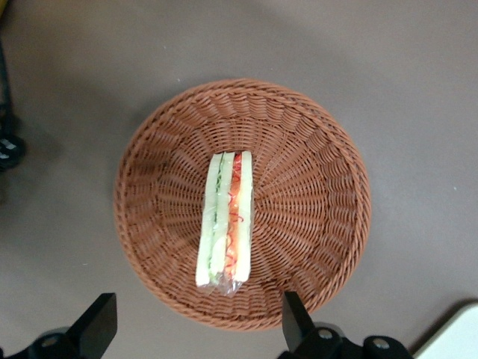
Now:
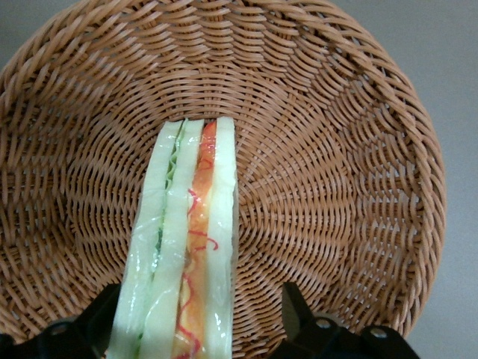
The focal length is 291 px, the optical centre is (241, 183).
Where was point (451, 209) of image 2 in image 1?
[392, 199]
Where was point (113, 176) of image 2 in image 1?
[184, 184]
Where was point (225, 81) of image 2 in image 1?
[245, 128]
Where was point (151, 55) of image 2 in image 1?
[204, 117]
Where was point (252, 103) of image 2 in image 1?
[261, 140]
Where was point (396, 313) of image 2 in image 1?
[345, 259]
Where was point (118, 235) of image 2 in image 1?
[187, 218]
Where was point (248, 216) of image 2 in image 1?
[261, 206]
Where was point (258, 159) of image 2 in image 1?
[266, 173]
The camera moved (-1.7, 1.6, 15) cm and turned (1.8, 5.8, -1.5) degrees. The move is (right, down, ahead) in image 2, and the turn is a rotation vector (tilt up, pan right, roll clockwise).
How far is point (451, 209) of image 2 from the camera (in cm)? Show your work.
In image 1: (392, 199)
Lens distortion: small
Corrected for the turn = (392, 199) rotated by (-1.8, -5.8, 1.5) degrees = (356, 211)
Shift in x = 356 - 451 = -95 px
Pixels from centre = 356 - 241 = 115 px
Depth = (focal length * move right - pixels from centre * move ahead) / shift = (291 * (-1.7) - 115 * 15) / (-95) = (-494.7 - 1725) / (-95) = -2219.7 / (-95) = 23.4 cm
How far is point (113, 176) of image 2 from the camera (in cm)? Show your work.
In image 1: (184, 184)
Lens distortion: small
Corrected for the turn = (184, 184) rotated by (-1.8, -5.8, 1.5) degrees = (153, 191)
Shift in x = 153 - 113 = 40 px
Pixels from centre = 153 - 241 = -88 px
Depth = (focal length * move right - pixels from centre * move ahead) / shift = (291 * (-1.7) - (-88) * 15) / 40 = (-494.7 - (-1320)) / 40 = 825.3 / 40 = 20.6 cm
